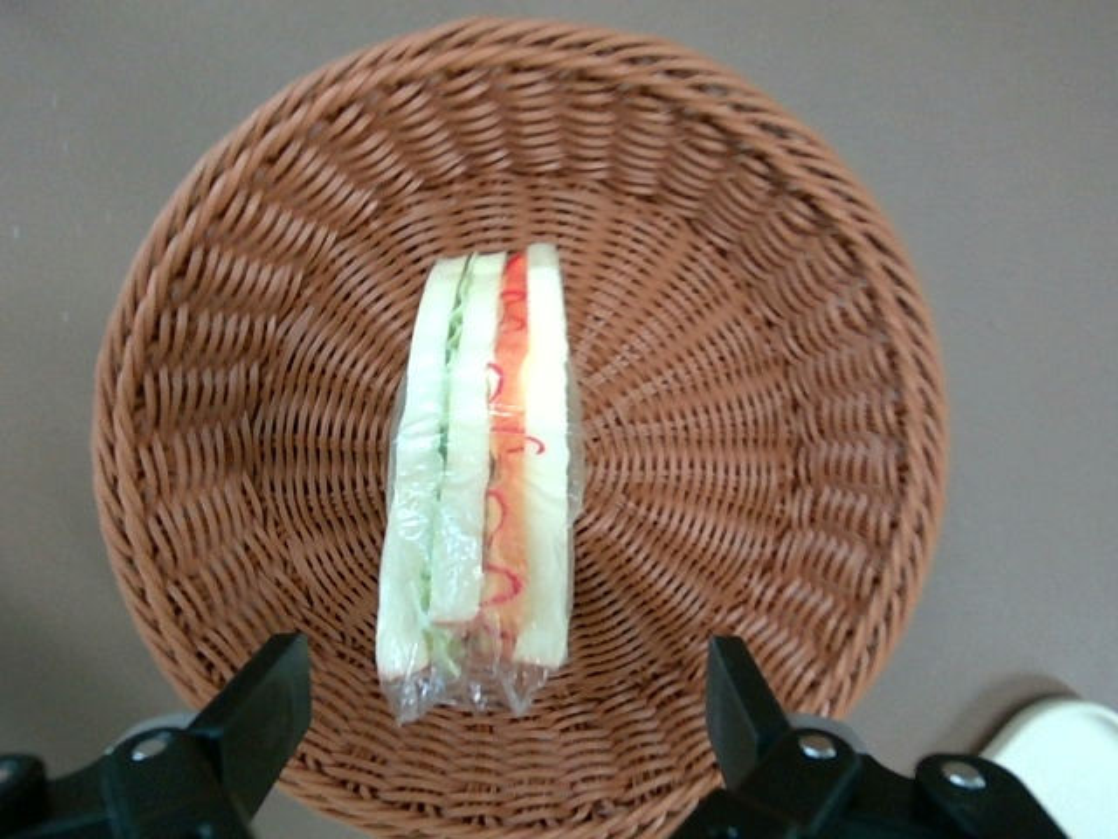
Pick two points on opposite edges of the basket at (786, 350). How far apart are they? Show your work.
Physical size ≈ 29.0 cm
Opposite edges: (95, 429), (945, 429)
Size in pixels = 945 - 95 = 850 px
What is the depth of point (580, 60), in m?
0.215
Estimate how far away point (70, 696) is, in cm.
28.8
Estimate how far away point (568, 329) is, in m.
0.266
